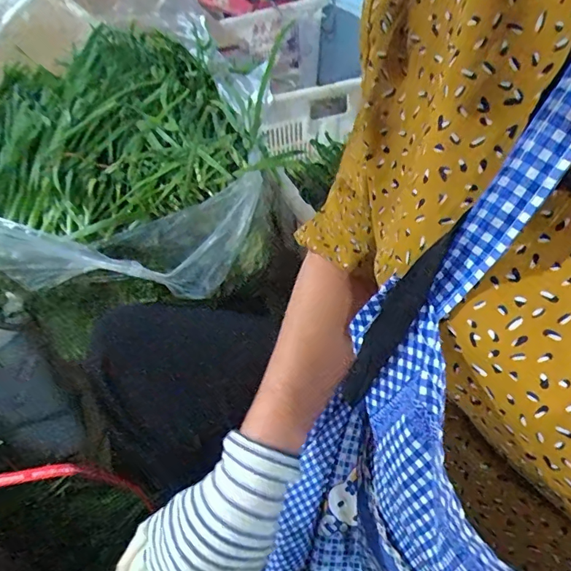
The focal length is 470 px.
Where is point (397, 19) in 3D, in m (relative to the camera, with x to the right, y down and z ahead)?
(0.055, -0.128, 0.240)

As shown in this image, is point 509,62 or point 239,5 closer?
point 509,62

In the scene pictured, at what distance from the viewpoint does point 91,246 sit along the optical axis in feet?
1.72

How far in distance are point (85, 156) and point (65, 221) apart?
10.4cm

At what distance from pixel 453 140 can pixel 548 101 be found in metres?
0.05

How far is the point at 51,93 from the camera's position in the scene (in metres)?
0.75

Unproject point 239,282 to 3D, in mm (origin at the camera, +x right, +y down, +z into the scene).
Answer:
(-63, -2, 666)

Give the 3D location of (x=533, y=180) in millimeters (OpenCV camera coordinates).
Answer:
(89, -37, 167)

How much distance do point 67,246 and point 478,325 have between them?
45.0 centimetres

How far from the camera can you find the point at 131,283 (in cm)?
58.2

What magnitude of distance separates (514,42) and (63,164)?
53.2cm

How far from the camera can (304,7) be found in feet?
4.95

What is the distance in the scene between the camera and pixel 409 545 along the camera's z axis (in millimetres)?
302

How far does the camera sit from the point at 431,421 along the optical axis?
0.20 meters

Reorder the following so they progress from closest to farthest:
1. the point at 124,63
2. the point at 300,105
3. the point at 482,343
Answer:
the point at 482,343 → the point at 124,63 → the point at 300,105

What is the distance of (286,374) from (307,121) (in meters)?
0.81

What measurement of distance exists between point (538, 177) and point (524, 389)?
7.9 cm

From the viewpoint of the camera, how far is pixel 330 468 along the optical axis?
0.40m

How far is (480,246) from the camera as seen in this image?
0.19 m

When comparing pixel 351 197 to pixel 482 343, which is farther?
pixel 351 197

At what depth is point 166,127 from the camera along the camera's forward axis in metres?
0.65

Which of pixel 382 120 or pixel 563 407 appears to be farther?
pixel 382 120

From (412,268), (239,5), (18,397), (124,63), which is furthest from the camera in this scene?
(239,5)
